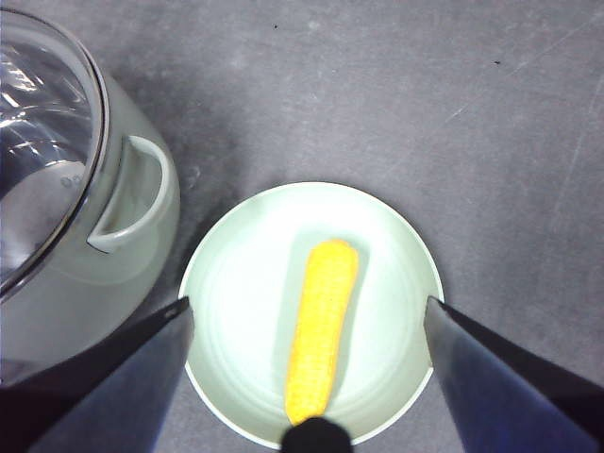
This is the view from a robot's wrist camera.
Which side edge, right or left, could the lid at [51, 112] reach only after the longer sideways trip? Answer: Right
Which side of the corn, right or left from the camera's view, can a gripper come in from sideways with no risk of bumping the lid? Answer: Right
